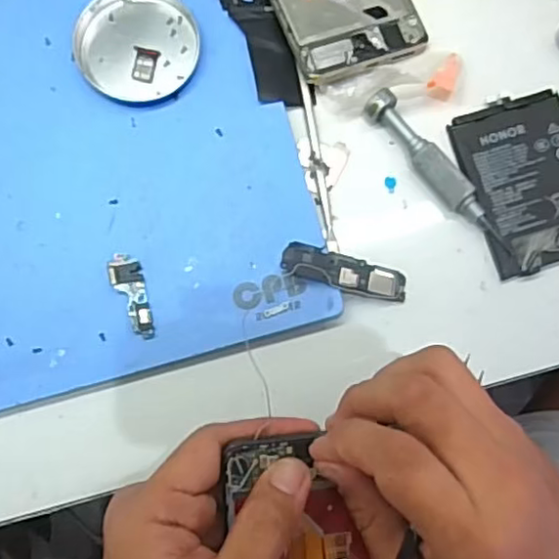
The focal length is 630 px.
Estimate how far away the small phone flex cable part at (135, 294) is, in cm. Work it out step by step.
Edges: (122, 254), (140, 336)
Actual size across the line of sight ~ 4.3 cm
Apparent size = sqrt((140 - 122)**2 + (336 - 254)**2) = 84 px
Distance from the camera = focal length * actual size / apparent size = 630 * 4.3 / 84 = 32.2 cm
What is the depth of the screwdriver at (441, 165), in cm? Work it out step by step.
Edges: (370, 96), (510, 252)
Actual size across the line of sight ~ 11.1 cm
Apparent size = sqrt((510 - 370)**2 + (252 - 96)**2) = 210 px
Distance from the camera = focal length * actual size / apparent size = 630 * 11.1 / 210 = 33.3 cm
